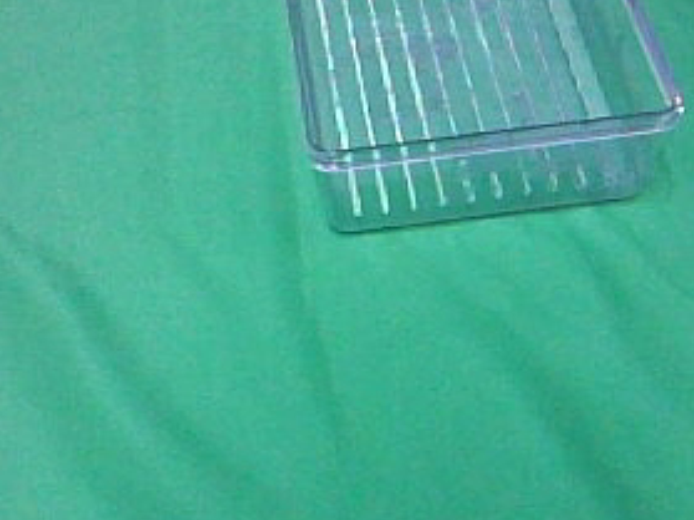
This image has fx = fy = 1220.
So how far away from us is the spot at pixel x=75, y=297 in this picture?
Around 0.444 m.
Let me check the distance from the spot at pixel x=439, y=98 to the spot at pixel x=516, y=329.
Around 0.117 m.
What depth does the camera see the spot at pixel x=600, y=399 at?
Around 0.410 m.
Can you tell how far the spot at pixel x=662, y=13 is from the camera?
Around 0.527 m.
